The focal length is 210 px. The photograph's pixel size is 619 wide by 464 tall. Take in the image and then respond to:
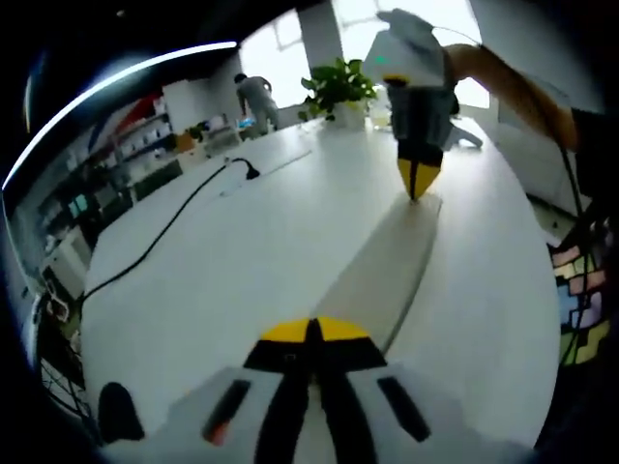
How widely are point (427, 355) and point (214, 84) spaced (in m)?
5.607

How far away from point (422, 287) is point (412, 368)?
0.075 meters

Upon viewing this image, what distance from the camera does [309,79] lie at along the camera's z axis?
83.0cm

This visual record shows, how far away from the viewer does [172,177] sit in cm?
231.4

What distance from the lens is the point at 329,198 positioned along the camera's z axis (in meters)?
0.318

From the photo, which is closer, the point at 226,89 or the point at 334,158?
the point at 334,158

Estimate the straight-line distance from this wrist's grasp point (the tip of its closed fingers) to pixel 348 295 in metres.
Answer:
0.046

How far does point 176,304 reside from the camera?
184mm

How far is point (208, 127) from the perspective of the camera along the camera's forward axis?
8.391ft

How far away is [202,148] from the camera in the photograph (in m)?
2.277

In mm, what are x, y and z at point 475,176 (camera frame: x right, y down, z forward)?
(333, -109, 315)

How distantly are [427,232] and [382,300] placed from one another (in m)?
0.102

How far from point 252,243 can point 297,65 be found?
3.347m

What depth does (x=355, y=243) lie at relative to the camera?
0.735 ft

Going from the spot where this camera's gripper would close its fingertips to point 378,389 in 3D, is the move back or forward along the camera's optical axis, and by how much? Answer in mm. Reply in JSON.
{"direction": "back", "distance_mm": 78}

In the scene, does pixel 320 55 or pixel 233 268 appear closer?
pixel 233 268

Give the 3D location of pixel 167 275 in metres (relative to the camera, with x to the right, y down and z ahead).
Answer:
(-0.211, 0.066, 0.227)

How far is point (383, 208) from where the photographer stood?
270 millimetres

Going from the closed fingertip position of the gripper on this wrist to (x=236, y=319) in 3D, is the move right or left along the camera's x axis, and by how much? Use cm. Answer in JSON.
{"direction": "left", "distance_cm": 7.0}

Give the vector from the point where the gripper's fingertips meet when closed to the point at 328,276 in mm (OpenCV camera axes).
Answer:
(15, -4, 67)

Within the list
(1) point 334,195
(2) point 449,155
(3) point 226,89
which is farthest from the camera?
(3) point 226,89

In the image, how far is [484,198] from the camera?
247 mm

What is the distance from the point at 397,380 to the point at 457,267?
16.3 centimetres

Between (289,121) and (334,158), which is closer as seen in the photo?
(334,158)

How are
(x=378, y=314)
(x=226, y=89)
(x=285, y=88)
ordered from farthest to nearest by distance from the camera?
(x=226, y=89) > (x=285, y=88) > (x=378, y=314)

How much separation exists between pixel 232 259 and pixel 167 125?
4859 mm

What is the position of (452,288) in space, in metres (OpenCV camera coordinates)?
(0.124, 0.054, 0.148)
